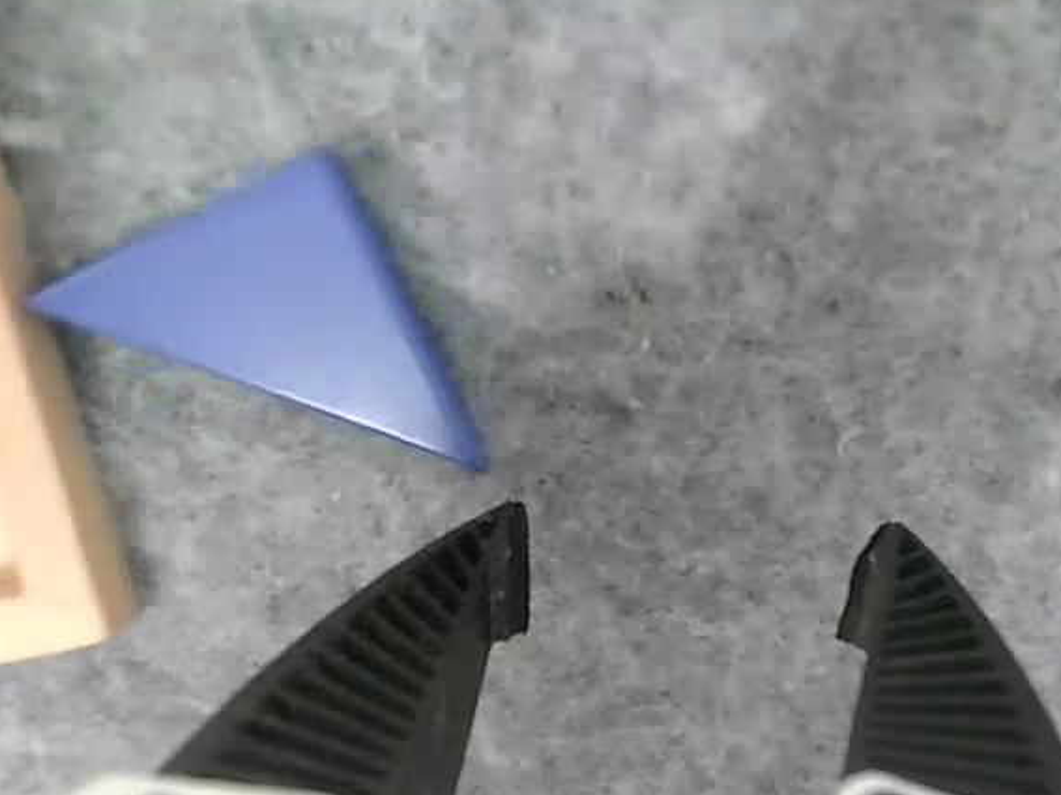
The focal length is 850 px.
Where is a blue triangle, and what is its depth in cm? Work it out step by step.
Location: (274, 303)
Opposite edges: (257, 387), (337, 162)
Size in the image = sqrt((337 - 257)**2 + (387 - 162)**2) = 239 px
True size ~ 3.4 cm
Distance from the camera = focal length * true size / size in the image = 850 * 3.4 / 239 = 12.1 cm
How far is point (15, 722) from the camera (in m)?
0.136
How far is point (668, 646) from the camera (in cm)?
13.6
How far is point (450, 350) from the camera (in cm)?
12.7
